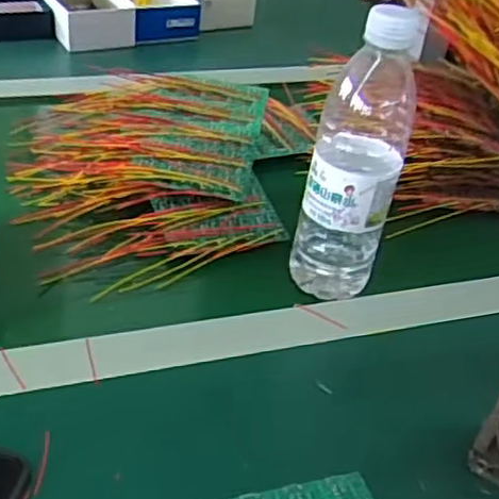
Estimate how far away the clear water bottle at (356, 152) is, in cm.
50.4
